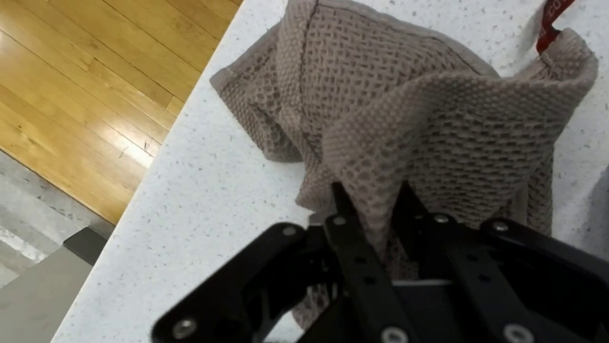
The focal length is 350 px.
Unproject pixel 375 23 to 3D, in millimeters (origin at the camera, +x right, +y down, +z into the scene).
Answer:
(30, -64, 154)

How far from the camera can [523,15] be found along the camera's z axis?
182 millimetres

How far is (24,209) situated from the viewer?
136.7 centimetres

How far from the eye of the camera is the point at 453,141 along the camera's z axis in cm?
14.5

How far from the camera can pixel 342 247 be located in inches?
3.98

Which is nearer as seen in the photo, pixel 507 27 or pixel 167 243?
pixel 507 27

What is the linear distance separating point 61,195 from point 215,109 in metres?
1.41

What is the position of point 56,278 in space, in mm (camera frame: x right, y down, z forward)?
(-831, 367, 1151)

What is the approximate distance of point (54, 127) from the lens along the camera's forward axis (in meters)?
1.23

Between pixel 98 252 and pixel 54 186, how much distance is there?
299 mm

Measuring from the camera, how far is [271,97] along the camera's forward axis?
0.610 ft

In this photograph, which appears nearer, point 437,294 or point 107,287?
point 437,294

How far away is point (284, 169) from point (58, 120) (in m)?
1.32

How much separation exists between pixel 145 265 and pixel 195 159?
103 mm

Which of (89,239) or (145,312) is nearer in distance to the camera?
(145,312)

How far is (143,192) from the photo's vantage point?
251mm

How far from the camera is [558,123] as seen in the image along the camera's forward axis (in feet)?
0.45
